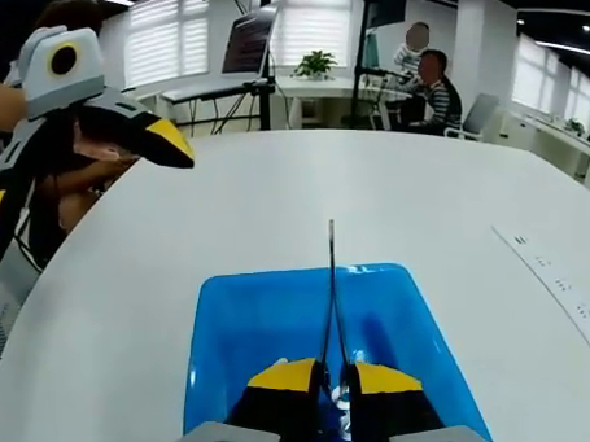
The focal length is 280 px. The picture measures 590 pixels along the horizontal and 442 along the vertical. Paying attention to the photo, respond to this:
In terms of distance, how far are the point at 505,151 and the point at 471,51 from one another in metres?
3.515

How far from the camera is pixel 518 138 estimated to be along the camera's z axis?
2.139 m

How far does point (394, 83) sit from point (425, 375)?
224.0 centimetres

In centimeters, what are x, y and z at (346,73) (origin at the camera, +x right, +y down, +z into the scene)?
(72.1, -231.0, 376.2)

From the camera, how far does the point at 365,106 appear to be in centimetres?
201.6

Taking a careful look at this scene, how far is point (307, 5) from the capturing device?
3213 millimetres

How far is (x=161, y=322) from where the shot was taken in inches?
7.21

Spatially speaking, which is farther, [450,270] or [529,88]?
[529,88]

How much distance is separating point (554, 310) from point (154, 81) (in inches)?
196.60

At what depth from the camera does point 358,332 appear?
0.560 ft

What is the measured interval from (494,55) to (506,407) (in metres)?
4.349

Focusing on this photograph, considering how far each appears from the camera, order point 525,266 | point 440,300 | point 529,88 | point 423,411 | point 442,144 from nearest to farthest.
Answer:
point 423,411 → point 440,300 → point 525,266 → point 442,144 → point 529,88

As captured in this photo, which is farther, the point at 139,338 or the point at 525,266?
the point at 525,266

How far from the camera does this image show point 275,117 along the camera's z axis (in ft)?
9.040

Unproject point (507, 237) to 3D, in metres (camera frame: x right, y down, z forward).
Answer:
(0.256, 0.017, 0.259)

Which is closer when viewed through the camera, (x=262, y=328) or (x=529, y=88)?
(x=262, y=328)

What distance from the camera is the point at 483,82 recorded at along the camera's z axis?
280.1 centimetres

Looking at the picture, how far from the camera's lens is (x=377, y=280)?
0.156m

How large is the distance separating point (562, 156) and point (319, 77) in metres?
2.880

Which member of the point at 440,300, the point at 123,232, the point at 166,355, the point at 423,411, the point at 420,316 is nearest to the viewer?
the point at 423,411

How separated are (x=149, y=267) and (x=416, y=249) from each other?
0.262 meters

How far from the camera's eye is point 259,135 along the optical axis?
61.3 centimetres

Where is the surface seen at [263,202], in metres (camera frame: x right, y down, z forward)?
(-0.038, -0.022, 0.334)
